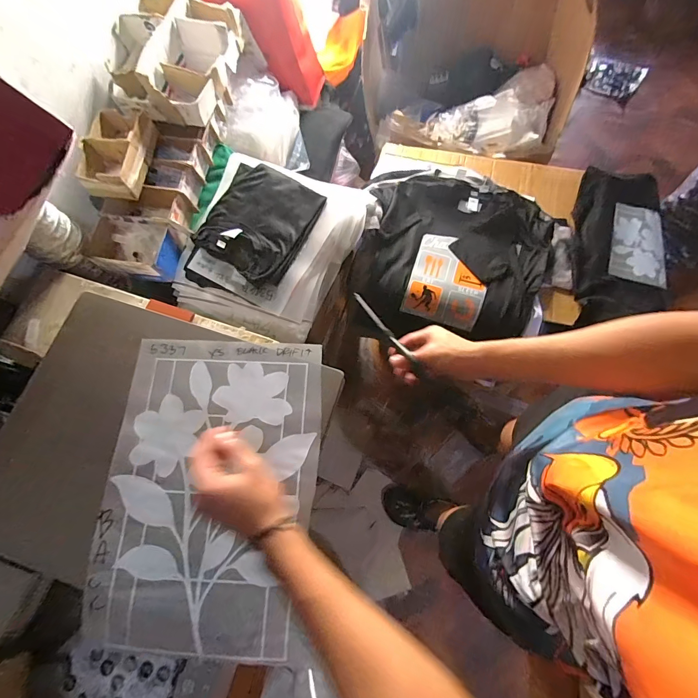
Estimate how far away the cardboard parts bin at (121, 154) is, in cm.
77.2
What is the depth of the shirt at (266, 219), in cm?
79.6
